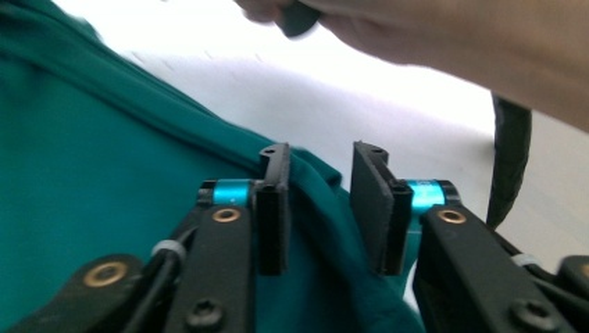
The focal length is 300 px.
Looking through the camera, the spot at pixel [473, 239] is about 66 mm away.
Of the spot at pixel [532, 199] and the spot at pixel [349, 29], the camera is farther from the spot at pixel [532, 199].
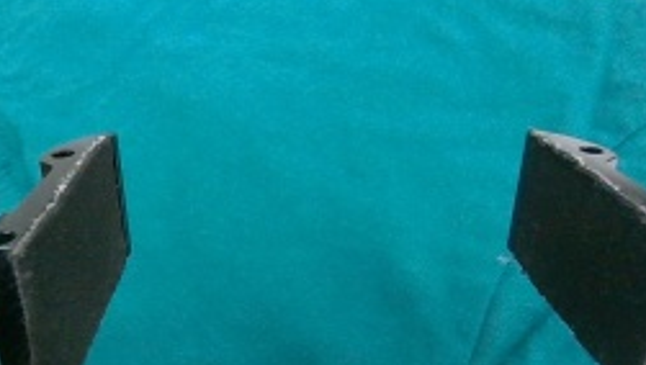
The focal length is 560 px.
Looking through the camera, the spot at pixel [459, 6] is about 206 mm away.
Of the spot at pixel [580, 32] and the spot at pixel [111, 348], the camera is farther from the spot at pixel [580, 32].
